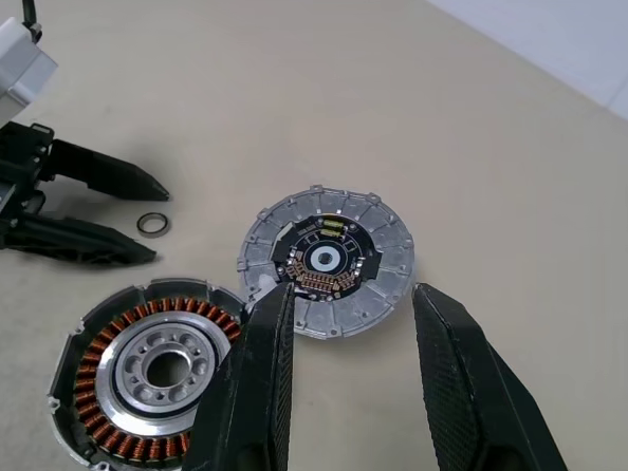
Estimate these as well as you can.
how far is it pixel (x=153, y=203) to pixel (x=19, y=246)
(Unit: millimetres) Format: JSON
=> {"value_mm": 86}
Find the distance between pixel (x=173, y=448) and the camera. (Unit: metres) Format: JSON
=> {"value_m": 0.163}
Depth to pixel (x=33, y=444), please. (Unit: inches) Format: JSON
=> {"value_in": 7.1}
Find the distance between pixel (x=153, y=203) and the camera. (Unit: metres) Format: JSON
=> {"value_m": 0.285}
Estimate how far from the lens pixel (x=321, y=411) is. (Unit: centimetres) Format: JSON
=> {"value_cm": 20.1}
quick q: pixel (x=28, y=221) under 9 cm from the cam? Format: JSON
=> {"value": false}
